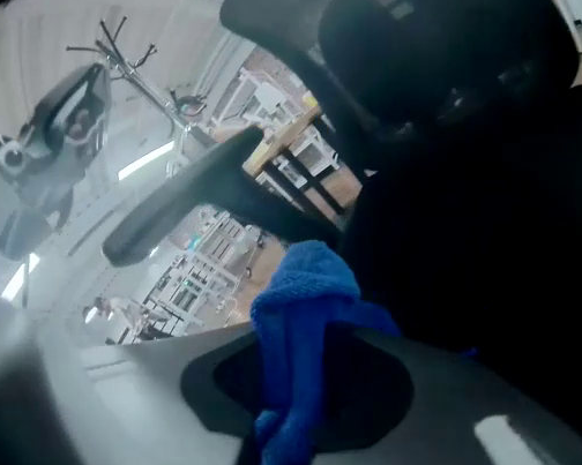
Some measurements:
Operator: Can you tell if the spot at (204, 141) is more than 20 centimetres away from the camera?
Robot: Yes
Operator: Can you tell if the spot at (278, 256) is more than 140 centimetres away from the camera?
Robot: Yes
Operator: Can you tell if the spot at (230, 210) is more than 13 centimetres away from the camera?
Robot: Yes
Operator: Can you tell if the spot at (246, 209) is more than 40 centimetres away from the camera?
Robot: No
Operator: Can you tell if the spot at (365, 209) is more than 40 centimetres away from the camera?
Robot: No
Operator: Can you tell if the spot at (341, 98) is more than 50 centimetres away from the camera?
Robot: No
